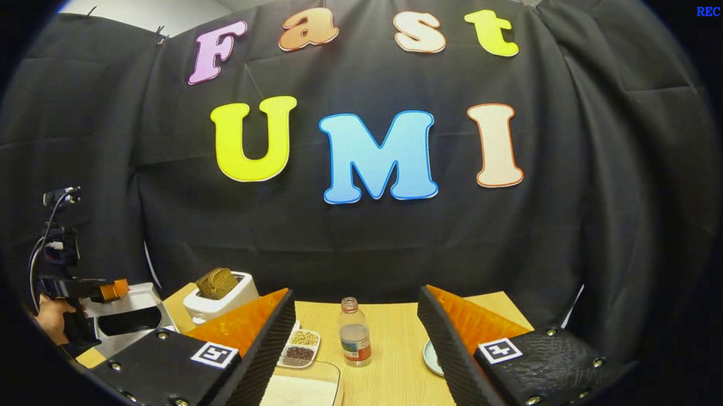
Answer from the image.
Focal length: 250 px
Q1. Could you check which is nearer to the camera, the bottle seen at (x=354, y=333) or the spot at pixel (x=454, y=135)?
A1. The bottle seen at (x=354, y=333)

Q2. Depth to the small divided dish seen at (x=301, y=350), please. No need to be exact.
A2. 48 centimetres

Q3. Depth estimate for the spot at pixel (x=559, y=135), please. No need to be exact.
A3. 67 centimetres

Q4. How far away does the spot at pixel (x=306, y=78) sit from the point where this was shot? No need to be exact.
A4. 71 centimetres

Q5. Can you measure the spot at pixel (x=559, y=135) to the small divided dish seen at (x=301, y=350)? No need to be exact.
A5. 111 centimetres

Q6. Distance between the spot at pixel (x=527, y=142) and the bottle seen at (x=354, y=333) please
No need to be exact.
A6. 82 centimetres

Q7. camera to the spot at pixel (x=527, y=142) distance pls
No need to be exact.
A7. 69 centimetres

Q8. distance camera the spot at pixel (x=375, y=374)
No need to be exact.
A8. 41 centimetres

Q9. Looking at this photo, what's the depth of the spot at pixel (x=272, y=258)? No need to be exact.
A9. 75 centimetres

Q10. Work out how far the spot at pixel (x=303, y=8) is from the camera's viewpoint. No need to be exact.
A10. 69 centimetres

